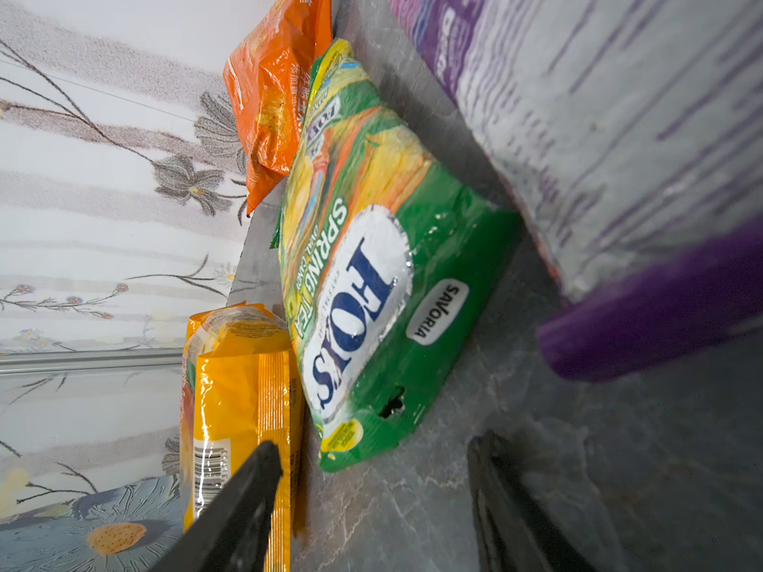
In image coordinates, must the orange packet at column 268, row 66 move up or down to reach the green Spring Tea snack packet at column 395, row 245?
down
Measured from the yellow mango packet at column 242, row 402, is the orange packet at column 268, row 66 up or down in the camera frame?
up
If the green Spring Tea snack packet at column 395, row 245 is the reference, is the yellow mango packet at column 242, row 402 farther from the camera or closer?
farther
